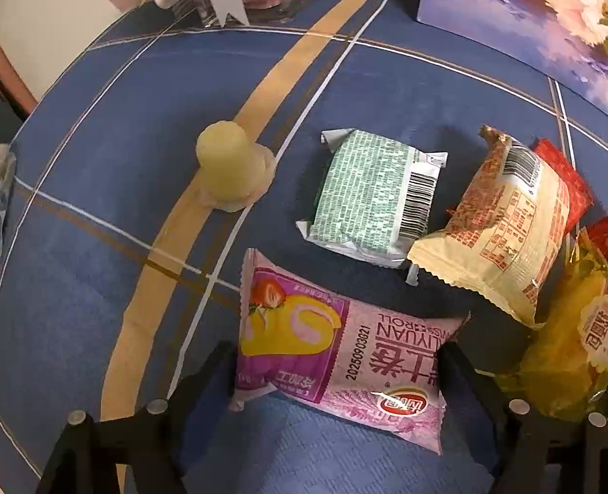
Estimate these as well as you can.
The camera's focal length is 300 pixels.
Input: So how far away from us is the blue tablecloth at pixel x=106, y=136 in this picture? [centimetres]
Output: 20.8 cm.
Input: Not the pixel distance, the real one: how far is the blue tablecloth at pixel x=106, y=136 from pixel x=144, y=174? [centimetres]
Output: 8.2 cm.
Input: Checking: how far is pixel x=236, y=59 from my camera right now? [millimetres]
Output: 221 mm.
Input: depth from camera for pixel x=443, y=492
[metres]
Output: 0.100 m.
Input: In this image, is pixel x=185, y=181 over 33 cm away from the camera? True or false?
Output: False.
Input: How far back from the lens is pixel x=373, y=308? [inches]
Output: 4.2 in.
